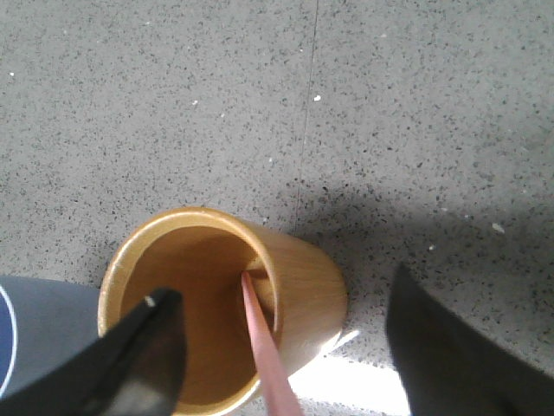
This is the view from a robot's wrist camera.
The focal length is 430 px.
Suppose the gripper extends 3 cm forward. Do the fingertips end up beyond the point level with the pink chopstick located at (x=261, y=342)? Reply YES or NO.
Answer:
YES
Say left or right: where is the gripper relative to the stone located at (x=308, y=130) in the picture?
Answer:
left
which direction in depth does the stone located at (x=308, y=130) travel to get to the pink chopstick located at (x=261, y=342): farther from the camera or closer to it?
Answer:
closer
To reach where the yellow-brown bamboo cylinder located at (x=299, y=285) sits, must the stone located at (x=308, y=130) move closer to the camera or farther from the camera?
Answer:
closer
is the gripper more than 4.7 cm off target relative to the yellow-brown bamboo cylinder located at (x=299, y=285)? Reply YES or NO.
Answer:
NO
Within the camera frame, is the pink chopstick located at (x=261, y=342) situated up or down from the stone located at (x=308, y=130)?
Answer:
down
